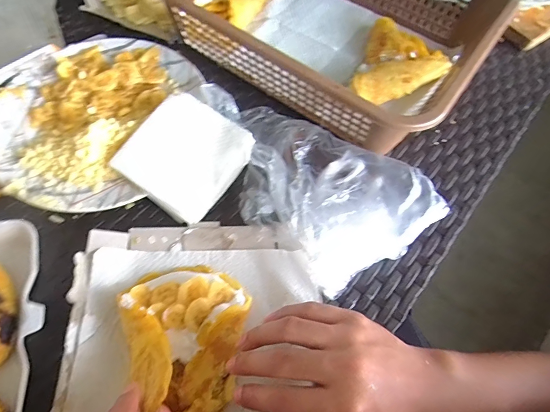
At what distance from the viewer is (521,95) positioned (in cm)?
43.5

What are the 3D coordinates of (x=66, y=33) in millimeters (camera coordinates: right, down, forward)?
(-268, -222, 458)

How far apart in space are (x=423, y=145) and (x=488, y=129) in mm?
85

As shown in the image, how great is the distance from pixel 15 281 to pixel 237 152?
0.23 m

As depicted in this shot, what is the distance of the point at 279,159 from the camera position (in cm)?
32.8

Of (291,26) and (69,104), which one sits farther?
(291,26)

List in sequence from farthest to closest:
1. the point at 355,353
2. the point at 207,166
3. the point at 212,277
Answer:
the point at 207,166 → the point at 212,277 → the point at 355,353

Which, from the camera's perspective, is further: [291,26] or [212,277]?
[291,26]

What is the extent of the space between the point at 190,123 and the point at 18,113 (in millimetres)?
186

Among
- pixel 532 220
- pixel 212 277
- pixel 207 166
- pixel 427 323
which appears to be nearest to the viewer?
pixel 212 277

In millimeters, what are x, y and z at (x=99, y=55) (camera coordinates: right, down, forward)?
(-203, -175, 414)

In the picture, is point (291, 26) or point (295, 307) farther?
point (291, 26)

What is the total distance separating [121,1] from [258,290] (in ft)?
1.35

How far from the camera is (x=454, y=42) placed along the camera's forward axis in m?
0.44

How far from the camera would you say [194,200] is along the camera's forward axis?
0.34 metres

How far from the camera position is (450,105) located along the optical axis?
309 mm

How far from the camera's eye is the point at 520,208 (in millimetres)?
1136

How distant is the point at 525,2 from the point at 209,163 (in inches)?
18.89

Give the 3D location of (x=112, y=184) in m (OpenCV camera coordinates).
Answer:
(-0.159, -0.021, 0.348)

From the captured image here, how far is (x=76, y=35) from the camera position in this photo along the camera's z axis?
0.45m

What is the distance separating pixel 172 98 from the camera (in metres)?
0.37

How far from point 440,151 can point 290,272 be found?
0.22 m

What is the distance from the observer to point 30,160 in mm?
349
